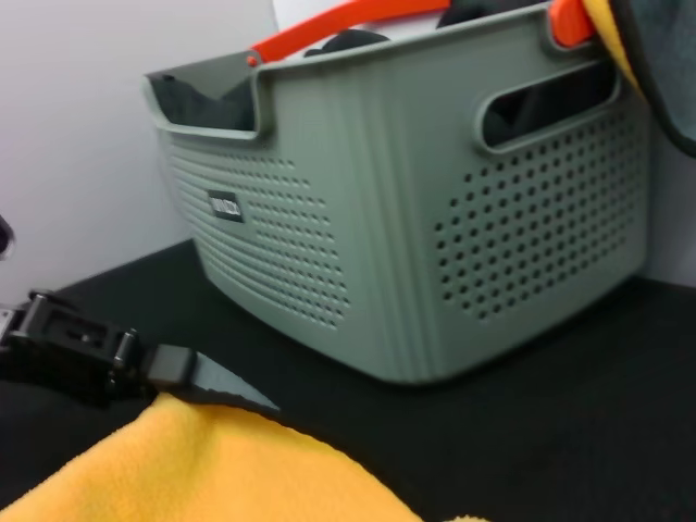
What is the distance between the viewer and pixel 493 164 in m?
0.34

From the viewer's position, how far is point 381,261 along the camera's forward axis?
13.58 inches

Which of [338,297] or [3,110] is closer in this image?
[338,297]

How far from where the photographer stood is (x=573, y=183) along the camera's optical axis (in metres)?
0.38

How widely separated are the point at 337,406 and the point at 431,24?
37.6 centimetres

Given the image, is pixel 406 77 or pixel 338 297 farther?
pixel 338 297

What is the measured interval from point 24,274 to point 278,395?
40.4 cm

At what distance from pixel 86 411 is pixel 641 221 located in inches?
15.22

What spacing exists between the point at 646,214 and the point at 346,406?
9.40 inches

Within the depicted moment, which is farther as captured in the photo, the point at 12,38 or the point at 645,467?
the point at 12,38

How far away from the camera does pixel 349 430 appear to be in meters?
0.36

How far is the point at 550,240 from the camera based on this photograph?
0.39 metres

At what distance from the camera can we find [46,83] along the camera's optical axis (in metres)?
0.66

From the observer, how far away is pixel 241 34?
76.8 centimetres

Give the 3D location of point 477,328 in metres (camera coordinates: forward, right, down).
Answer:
(0.378, 0.070, 0.038)

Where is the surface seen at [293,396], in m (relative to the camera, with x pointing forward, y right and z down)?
(0.410, -0.039, 0.083)

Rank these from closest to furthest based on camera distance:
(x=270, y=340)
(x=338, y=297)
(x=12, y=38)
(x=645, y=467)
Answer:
(x=645, y=467)
(x=338, y=297)
(x=270, y=340)
(x=12, y=38)

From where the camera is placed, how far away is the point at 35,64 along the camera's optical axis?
2.138ft

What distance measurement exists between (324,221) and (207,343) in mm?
198

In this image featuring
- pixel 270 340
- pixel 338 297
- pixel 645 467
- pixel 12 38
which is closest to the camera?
pixel 645 467

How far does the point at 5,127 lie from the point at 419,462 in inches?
21.36

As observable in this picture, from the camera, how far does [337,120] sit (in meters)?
0.31

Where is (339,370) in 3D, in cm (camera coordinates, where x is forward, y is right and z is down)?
(42.9, -1.0, 7.0)
